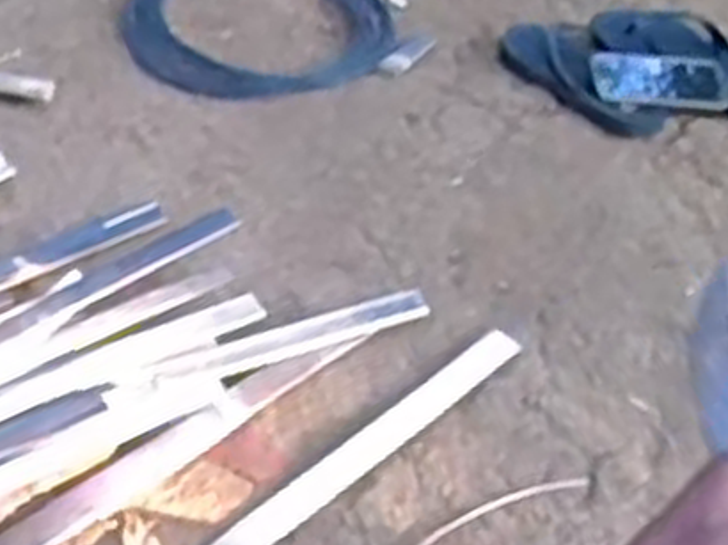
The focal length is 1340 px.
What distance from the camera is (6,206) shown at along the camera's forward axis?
1395mm

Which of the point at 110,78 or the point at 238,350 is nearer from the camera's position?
the point at 238,350

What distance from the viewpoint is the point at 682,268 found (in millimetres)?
1438

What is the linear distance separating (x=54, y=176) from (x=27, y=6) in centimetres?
38.6

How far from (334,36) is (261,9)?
10.8 centimetres

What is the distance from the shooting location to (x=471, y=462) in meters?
1.210

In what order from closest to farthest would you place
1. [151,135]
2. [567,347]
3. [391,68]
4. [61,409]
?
[61,409] < [567,347] < [151,135] < [391,68]

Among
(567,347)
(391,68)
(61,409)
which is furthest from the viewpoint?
(391,68)

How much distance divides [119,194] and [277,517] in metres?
0.441

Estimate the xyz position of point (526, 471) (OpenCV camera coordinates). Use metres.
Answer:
(0.142, 0.175, 1.210)

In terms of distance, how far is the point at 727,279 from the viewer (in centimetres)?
48.8

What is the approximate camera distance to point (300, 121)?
1599mm

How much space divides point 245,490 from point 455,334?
30.5cm

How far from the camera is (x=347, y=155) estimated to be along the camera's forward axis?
155.0cm

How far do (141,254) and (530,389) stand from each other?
39.3cm

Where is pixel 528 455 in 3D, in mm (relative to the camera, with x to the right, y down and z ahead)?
(145, 163, 1225)

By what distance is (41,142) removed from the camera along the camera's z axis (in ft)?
4.884

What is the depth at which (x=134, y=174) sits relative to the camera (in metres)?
1.427

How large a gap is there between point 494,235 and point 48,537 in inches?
23.96

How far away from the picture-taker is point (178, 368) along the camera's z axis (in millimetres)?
1198

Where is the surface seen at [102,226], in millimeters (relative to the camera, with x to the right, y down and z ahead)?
(-265, -47, 1341)

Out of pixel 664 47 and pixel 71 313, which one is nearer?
pixel 71 313

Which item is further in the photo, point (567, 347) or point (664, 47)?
point (664, 47)
